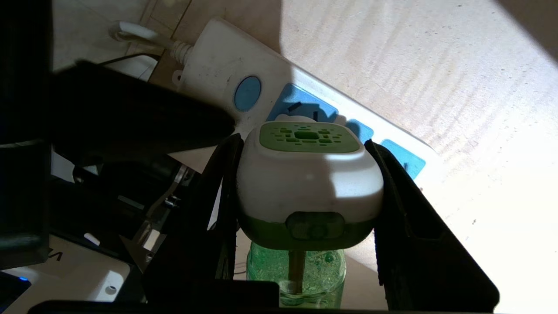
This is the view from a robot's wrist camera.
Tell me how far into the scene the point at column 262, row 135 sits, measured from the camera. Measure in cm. 9.5
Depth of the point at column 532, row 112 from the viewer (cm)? 20.3
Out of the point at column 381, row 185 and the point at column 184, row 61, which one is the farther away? point at column 184, row 61
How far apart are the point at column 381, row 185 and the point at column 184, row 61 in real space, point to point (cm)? 14.5
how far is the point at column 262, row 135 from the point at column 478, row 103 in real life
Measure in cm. 18.1
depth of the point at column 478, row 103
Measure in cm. 19.8
